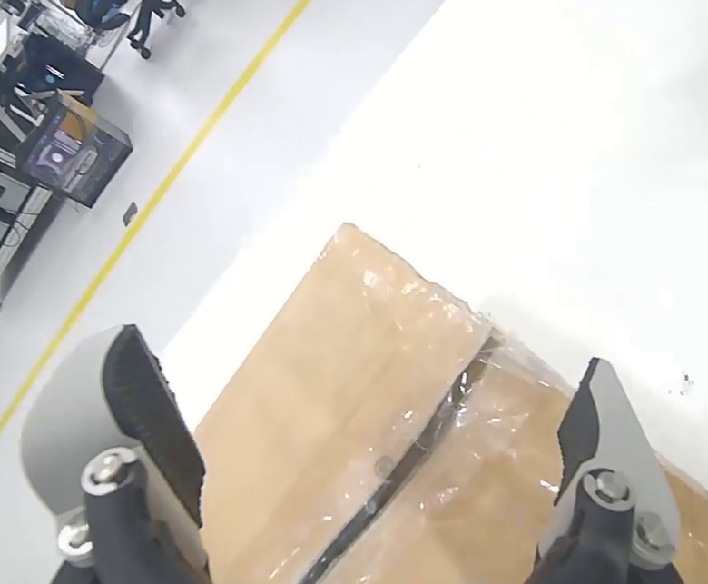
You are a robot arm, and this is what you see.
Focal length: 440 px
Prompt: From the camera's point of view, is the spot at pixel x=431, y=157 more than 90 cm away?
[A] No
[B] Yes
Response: A

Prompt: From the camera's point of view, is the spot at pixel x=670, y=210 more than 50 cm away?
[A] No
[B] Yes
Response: A

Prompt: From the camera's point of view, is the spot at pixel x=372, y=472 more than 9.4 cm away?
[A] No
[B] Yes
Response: B

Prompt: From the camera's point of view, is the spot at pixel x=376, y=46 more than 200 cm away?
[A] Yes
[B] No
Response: B

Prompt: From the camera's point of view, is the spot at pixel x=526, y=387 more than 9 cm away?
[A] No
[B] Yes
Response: B

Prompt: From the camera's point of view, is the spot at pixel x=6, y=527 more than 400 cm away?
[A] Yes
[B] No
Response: B

